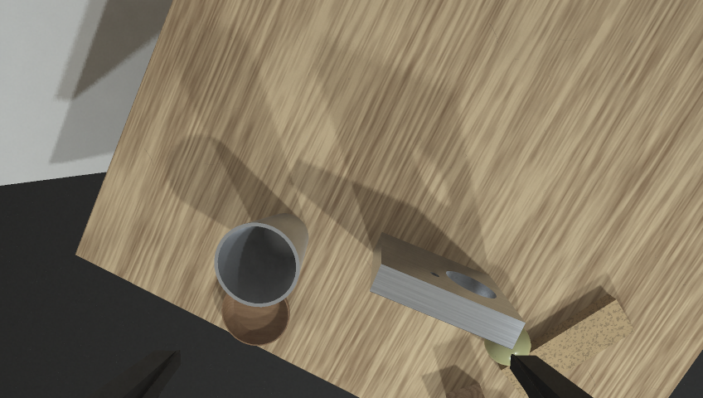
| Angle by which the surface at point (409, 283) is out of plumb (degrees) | 90 deg |
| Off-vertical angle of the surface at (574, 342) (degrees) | 73 deg |
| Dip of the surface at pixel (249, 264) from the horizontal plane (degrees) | 84 deg |
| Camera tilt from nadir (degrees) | 10 deg |
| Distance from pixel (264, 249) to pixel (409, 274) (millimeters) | 169 mm |
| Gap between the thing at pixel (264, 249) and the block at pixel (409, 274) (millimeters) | 57 mm |
